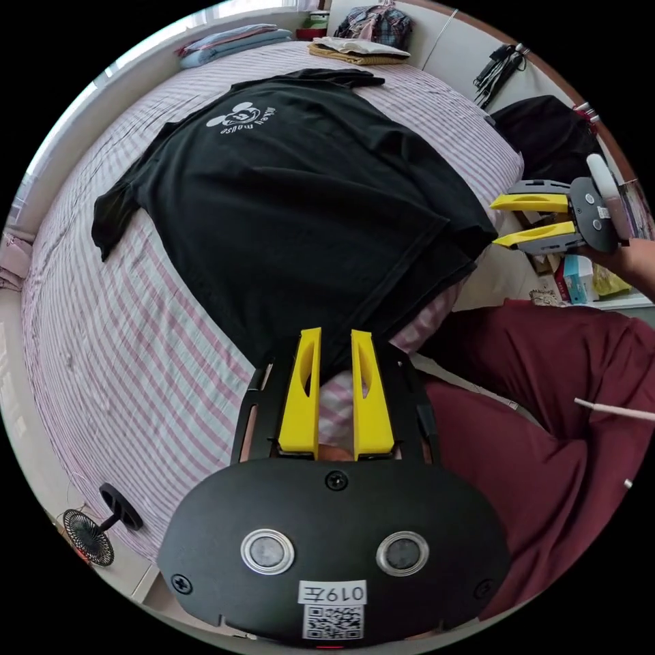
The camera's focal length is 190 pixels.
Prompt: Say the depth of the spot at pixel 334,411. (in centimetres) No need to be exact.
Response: 27 centimetres

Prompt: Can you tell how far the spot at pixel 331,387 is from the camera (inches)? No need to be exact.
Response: 10 inches

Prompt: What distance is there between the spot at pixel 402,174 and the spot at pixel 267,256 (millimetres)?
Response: 277 millimetres

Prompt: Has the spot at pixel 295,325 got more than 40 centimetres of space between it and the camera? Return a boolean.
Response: false

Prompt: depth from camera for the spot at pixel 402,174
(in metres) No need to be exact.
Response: 0.26 metres

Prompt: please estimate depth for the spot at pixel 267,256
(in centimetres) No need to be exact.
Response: 25 centimetres

